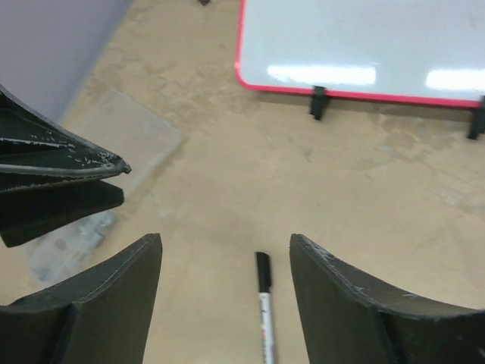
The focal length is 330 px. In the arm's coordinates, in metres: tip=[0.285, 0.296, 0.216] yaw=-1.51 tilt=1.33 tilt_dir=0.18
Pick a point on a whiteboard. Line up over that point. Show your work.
Whiteboard: at (445, 52)
Where the gripper would land: (320, 304)
Offset right in the picture: about 0.150 m
Offset up in the picture: about 0.196 m
Picture right, in the arm's axes = (cos(yaw), sin(yaw)) = (cos(-1.51), sin(-1.51)) = (0.061, -0.998)
Picture up, in the arm's axes = (-sin(yaw), cos(yaw)) = (0.998, 0.061)
Move = offset right * picture right + offset up * picture up = 0.150 * (0.061, -0.998) + 0.196 * (0.998, 0.061) = (0.205, -0.138) m
New position = tip + move = (0.285, 0.296) + (0.205, -0.138) = (0.490, 0.158) m
Length of the move = sqrt(0.205^2 + (-0.138)^2) = 0.247 m
Lined up already (within 0.02 m)? 0.247 >= 0.02, so no
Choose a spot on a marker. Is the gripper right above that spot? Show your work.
Marker: at (262, 257)
Where the gripper would land: (320, 304)
Offset right in the picture: about -0.051 m
Offset up in the picture: about 0.048 m
Picture right, in the arm's axes = (cos(yaw), sin(yaw)) = (cos(-1.51), sin(-1.51)) = (0.061, -0.998)
Picture up, in the arm's axes = (-sin(yaw), cos(yaw)) = (0.998, 0.061)
Move = offset right * picture right + offset up * picture up = -0.051 * (0.061, -0.998) + 0.048 * (0.998, 0.061) = (0.045, 0.054) m
New position = tip + move = (0.285, 0.296) + (0.045, 0.054) = (0.330, 0.350) m
Length of the move = sqrt(0.045^2 + 0.054^2) = 0.070 m
Lined up (within 0.02 m)? 0.070 >= 0.02, so no
